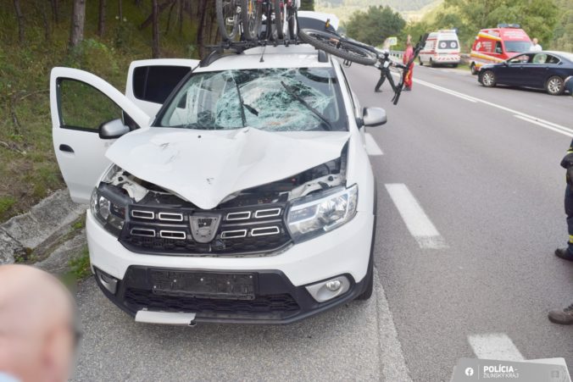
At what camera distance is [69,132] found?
168 inches

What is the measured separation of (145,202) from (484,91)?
57.5ft

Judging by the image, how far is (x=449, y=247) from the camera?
431 centimetres

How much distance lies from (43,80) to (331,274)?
767 cm

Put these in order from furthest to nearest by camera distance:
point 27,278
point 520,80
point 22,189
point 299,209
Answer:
point 520,80 > point 22,189 > point 299,209 > point 27,278

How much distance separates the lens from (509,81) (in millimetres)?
18328

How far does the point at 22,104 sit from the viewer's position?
723cm

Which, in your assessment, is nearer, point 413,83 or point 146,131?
point 146,131

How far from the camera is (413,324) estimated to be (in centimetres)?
313

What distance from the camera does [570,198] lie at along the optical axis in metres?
3.92

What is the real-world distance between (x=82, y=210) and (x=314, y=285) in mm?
3419

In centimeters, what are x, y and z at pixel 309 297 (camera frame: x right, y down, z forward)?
(14, 62, 276)

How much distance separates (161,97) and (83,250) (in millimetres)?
2122

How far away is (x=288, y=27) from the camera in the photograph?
6.84 metres

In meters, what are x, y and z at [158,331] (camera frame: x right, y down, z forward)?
(-0.84, 0.92, 3.13)

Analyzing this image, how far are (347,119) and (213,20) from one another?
21688 mm

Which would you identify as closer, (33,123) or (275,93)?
(275,93)

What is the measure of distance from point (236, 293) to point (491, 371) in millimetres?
1383

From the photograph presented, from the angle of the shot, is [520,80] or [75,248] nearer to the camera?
[75,248]

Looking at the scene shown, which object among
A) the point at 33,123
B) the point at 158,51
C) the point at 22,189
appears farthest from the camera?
the point at 158,51

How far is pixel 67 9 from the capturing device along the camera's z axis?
15.0 meters

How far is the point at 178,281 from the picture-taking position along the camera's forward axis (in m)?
2.72

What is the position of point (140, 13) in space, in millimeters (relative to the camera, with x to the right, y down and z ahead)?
(-6517, -7896, 21219)
